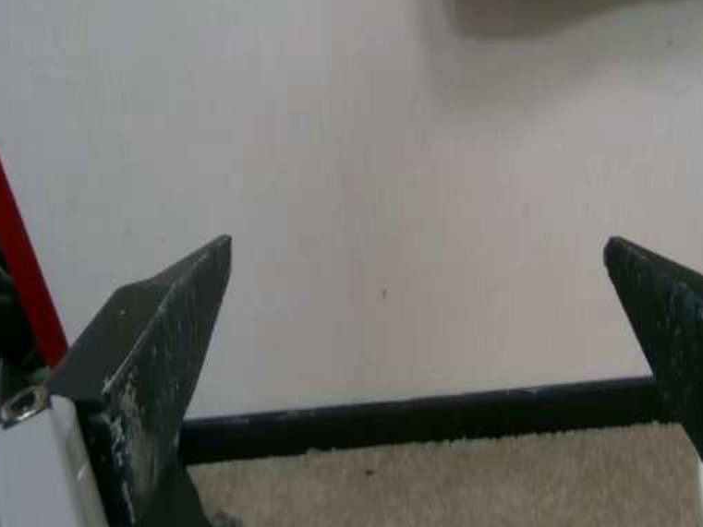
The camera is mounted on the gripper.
Query: Need depth of the spot at pixel (81, 416) from the camera.
(a) 3.0 inches (b) 14.5 inches (c) 8.6 inches (d) 5.1 inches
Result: a
Query: Give an estimate of the distance between the spot at pixel (553, 249) and the spot at pixel (54, 400).
(a) 18.6 inches (b) 31.2 inches
Result: a
Query: depth from camera for the spot at pixel (553, 249)
(a) 10.8 inches (b) 18.4 inches (c) 3.7 inches (d) 6.3 inches
Result: b
Query: Need the farther of the spot at pixel (156, 415) and the spot at pixel (407, 321) from the camera.
(a) the spot at pixel (156, 415) (b) the spot at pixel (407, 321)
Result: b
Query: What's the distance from my viewpoint to the spot at pixel (661, 228)?
(a) 28.6 inches (b) 17.7 inches
Result: b
Query: how much behind the spot at pixel (54, 400) is the spot at pixel (544, 513)
(a) 26.8 inches (b) 16.1 inches
Result: b
